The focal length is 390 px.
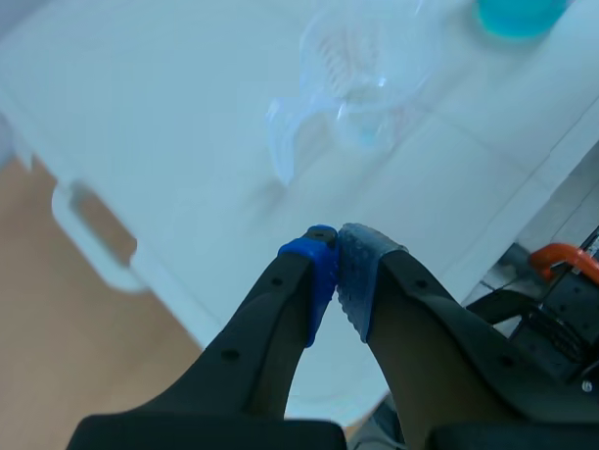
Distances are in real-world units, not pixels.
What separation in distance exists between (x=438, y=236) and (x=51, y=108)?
406 mm

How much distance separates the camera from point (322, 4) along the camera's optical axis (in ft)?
1.302

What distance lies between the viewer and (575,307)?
0.431 meters

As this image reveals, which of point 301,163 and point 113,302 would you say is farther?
point 113,302

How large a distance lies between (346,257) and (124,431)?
8.4 cm

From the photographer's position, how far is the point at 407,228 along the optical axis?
30.6 centimetres

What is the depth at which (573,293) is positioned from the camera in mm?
435

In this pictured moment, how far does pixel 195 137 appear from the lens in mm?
366

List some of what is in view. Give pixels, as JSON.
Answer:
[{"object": "empty beaker", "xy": [363, 71]}]

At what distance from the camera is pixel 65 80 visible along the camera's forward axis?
41.5 centimetres

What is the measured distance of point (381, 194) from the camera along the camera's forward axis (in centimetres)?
31.9

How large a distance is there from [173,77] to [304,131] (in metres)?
0.155

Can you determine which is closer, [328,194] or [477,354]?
[477,354]

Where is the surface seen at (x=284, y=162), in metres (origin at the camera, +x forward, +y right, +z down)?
(0.311, -0.012, -0.050)

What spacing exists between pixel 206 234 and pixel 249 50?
0.647 ft

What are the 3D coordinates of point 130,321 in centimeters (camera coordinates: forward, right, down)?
(51.2, -22.6, 12.8)

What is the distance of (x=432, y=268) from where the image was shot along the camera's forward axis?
0.961ft

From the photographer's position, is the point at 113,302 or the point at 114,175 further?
the point at 113,302
